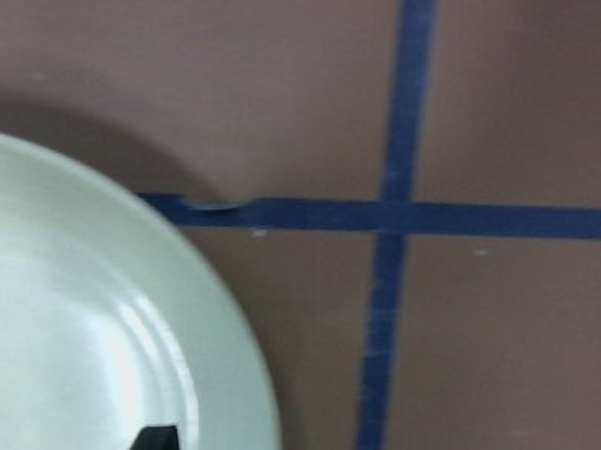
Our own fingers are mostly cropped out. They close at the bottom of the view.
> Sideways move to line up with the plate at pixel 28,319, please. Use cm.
10.9 centimetres to the left
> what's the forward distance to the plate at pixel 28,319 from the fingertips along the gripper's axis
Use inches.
2.4 inches
